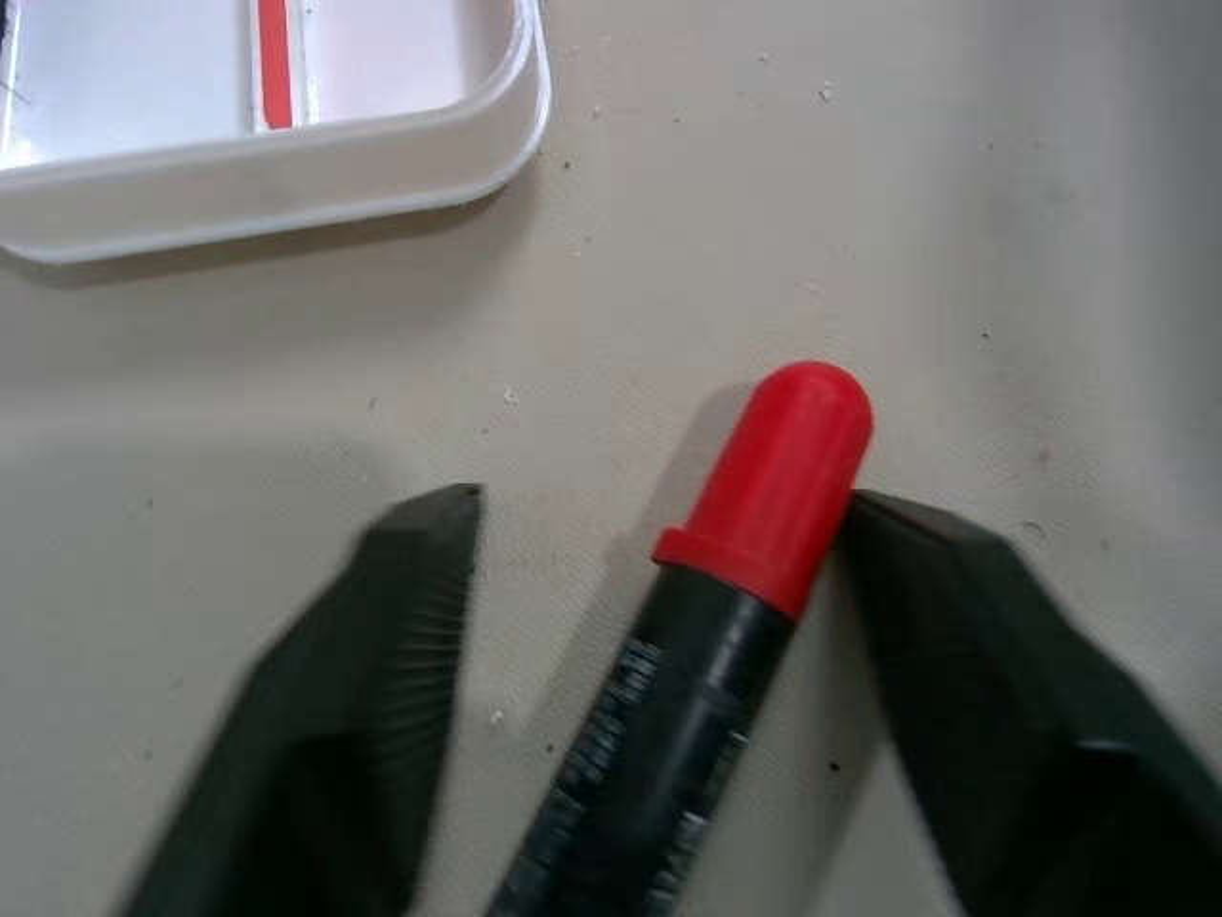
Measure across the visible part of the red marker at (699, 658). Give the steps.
Actual size ≈ 1.6 cm
Edge pixels: (633, 628), (765, 689)
Size in pixels = √((765 - 633)² + (689 - 628)²) = 145 px
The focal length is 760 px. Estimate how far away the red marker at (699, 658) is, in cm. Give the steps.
Distance = focal length × actual size / size in pixels = 760 × 1.6 / 145 = 8.4 cm
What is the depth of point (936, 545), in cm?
8.0
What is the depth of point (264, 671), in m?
0.069
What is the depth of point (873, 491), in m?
0.100
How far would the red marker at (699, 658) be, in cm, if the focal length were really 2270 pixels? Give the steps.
Distance = focal length × actual size / size in pixels = 2270 × 1.6 / 145 = 25.0 cm
